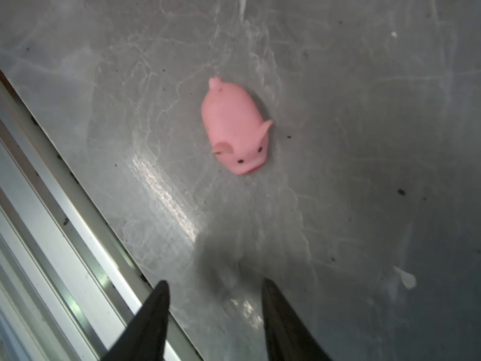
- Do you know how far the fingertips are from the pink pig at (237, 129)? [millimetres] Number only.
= 72
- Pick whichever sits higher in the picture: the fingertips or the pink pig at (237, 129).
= the pink pig at (237, 129)
